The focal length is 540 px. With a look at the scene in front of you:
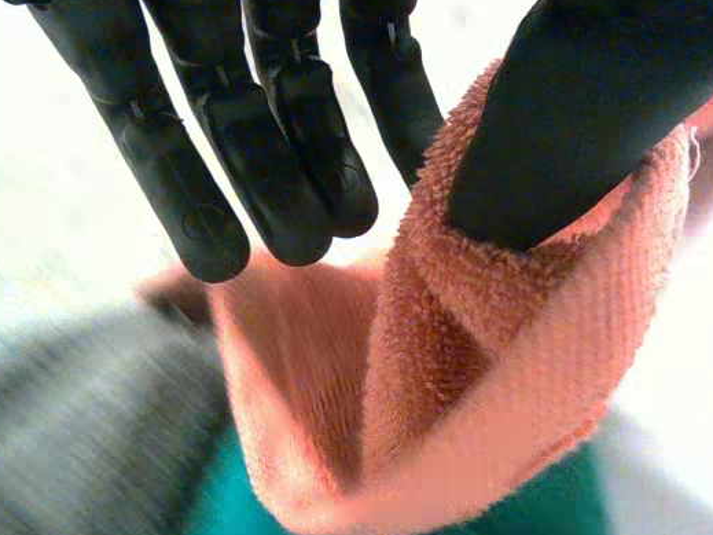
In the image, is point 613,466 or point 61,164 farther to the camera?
point 61,164

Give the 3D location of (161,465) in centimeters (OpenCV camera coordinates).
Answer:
(-5.6, 5.6, 15.3)

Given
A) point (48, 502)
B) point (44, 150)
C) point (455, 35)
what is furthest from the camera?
point (455, 35)

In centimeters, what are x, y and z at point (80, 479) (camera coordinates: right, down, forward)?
(-7.2, 5.5, 14.0)

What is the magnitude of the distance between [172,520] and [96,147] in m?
0.444

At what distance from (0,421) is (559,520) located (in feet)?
0.495

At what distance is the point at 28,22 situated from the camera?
47.0cm

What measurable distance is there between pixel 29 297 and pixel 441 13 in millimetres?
521

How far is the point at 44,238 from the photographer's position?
0.497 m

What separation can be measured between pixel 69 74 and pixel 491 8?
460 millimetres

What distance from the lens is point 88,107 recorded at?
1.625 ft

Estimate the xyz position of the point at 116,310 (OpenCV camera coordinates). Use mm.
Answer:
(-85, 15, 191)

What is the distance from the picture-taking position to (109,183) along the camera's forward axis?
1.673 feet

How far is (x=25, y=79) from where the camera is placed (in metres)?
0.475

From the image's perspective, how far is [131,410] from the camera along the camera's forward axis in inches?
6.26

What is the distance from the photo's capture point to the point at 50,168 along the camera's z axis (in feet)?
1.611

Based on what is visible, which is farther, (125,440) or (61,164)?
(61,164)

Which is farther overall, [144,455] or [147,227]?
[147,227]

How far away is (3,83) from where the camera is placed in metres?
0.469

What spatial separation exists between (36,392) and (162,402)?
0.034 meters

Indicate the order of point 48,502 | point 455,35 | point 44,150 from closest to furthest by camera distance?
point 48,502
point 44,150
point 455,35

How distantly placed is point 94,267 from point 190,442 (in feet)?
1.347

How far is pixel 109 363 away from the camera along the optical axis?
168mm
